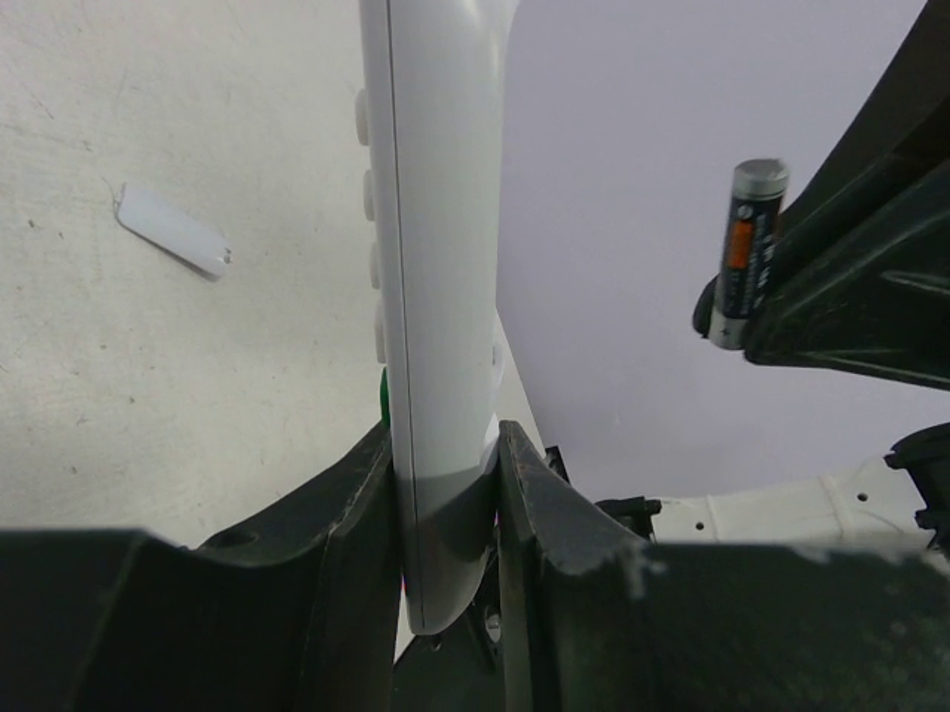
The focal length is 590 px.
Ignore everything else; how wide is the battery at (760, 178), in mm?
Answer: About 10 mm.
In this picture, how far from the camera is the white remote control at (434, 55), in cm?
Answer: About 7.1 cm.
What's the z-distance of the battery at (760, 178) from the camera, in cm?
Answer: About 11.0 cm.
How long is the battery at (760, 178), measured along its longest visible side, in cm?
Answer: About 4.2 cm.
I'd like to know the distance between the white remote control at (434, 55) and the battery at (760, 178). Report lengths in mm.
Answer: About 71 mm.
